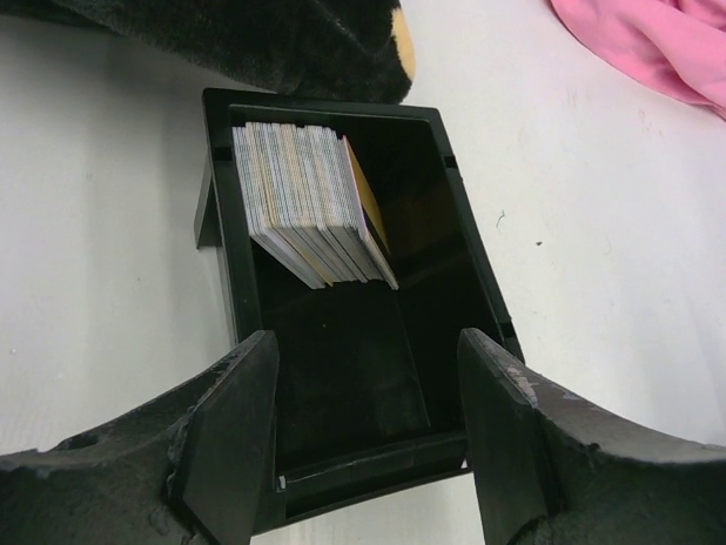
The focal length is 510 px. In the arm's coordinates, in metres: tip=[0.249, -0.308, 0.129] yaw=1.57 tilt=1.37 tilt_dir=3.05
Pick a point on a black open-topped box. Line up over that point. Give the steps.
Black open-topped box: at (368, 423)
Spot straight below the gripper: (273, 419)
Offset right in the picture ~ 0.050 m
Offset up in the picture ~ 0.001 m
Picture right, in the arm's axes = (cos(yaw), sin(yaw)) = (cos(1.57), sin(1.57)) = (0.001, 1.000)
Picture up, in the arm's axes = (-sin(yaw), cos(yaw)) = (-1.000, 0.001)
Move = offset right * picture right + offset up * picture up = 0.050 * (0.001, 1.000) + 0.001 * (-1.000, 0.001) = (-0.001, 0.050) m
New position = tip + move = (0.249, -0.308) + (-0.001, 0.050) = (0.248, -0.258) m
Length of the move = sqrt((-0.001)**2 + 0.050**2) = 0.050 m
Lined up before the move (within 0.02 m)? 0.050 >= 0.02, so no
